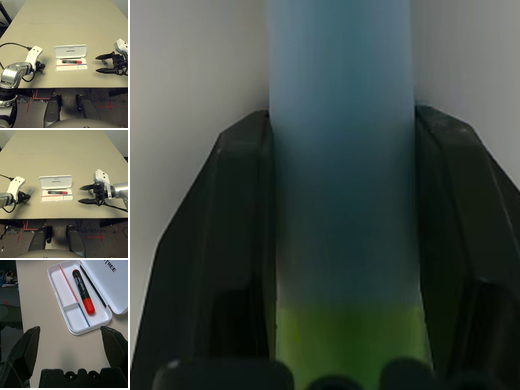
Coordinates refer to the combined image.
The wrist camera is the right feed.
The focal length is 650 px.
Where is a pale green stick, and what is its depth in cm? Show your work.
Location: (337, 41)
Endpoints: (271, 125), (412, 118)
Span in the image = sqrt((412 - 271)**2 + (125 - 118)**2) = 141 px
True span ~ 2.4 cm
Distance = focal length * true span / span in the image = 650 * 2.4 / 141 = 11.1 cm
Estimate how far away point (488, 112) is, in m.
0.13
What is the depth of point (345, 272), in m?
0.11
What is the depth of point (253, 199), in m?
0.09
